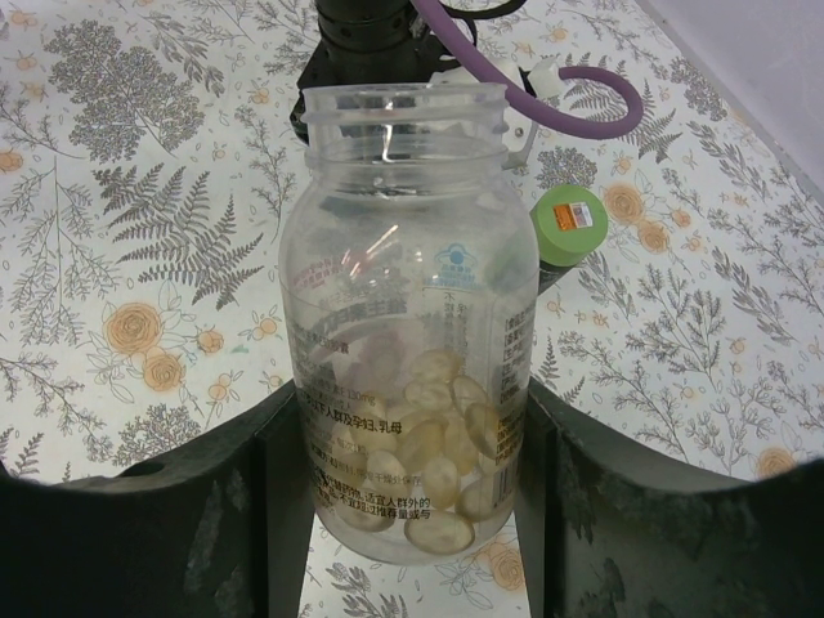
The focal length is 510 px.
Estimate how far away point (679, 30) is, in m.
0.537
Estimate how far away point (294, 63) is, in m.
0.457
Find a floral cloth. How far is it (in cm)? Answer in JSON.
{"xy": [152, 177], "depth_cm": 40.9}
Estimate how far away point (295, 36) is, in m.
0.465
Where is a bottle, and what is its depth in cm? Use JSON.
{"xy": [410, 340], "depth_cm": 8.8}
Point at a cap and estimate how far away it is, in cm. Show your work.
Pixel: (571, 219)
Opposite edges: (562, 186), (579, 260)
Apparent span = √((579 − 562)² + (260 − 186)²) = 76 px
Real span ≈ 5.1 cm
Distance = focal length × real span / apparent span = 510 × 5.1 / 76 = 34.2 cm
